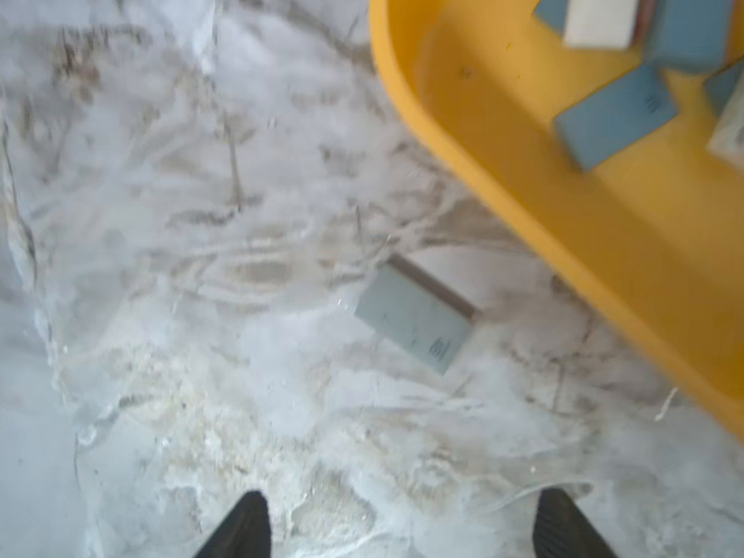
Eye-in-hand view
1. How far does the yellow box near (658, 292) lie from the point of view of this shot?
Its depth is about 20.4 cm.
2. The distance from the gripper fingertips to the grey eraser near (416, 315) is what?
10.3 cm away.
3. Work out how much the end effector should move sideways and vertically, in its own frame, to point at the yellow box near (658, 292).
The gripper should go 10.5 cm right and 2.0 cm down.
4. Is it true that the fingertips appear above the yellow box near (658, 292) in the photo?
No.
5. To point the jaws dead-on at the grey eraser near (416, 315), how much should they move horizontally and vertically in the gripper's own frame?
It's 0.3 cm right and 2.4 cm down.
